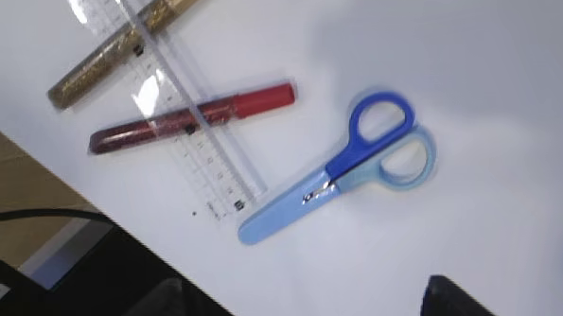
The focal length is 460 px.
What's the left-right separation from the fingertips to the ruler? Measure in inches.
left 1.7
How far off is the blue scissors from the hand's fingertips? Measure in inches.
5.5
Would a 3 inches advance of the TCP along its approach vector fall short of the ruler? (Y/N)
Y
